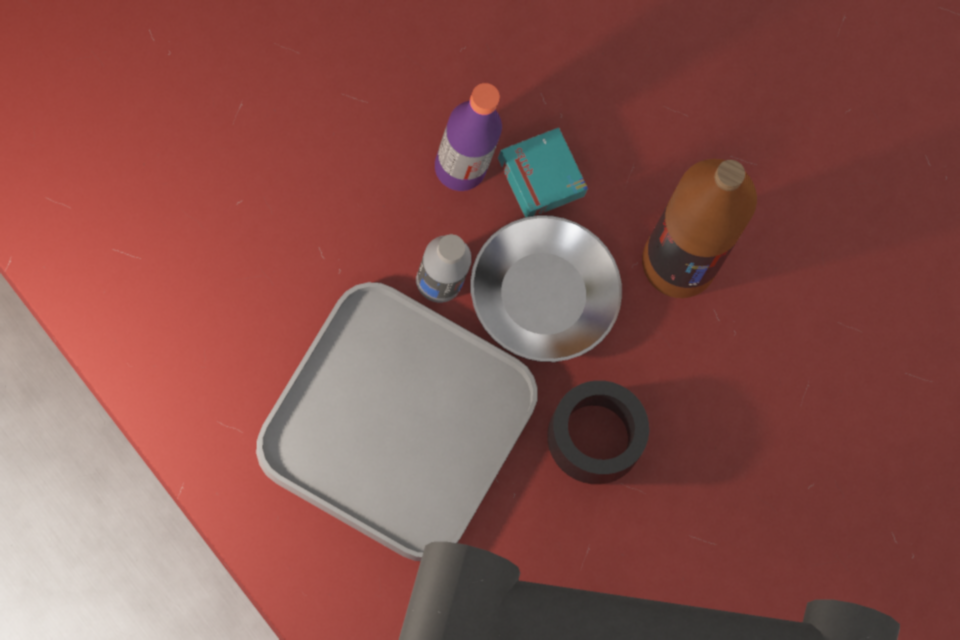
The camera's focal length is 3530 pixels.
Input: i need the depth for the box seen at column 542, row 173
Output: From where the picture was taken, the box seen at column 542, row 173 is about 4.05 m away.
Input: Taking depth into account, what's the distance between the plate seen at column 546, row 288 and the bottle seen at column 443, row 268?
Output: The estimated distance from the bottle seen at column 443, row 268 to the plate seen at column 546, row 288 is 0.16 m.
Input: Compute the depth of the tray seen at column 396, row 420 in camera coordinates.
Output: The camera sees the tray seen at column 396, row 420 at a depth of 3.97 m.
Input: Next, the distance between the point at column 405, row 364 and the point at column 922, row 299.
Output: The 3D distance between the point at column 405, row 364 and the point at column 922, row 299 comes to 0.61 m.
Input: If I'm looking through this camera, how far away is the point at column 505, row 200?
Output: Looking through the camera, the point at column 505, row 200 is about 4.06 m away.
Input: What distance separates the point at column 922, row 299 from the camera?
Output: The range from the camera to the point at column 922, row 299 is 4.09 m.
Input: At what distance from the camera does the plate seen at column 546, row 288 appear?
Output: From where the picture was taken, the plate seen at column 546, row 288 is about 4.03 m away.
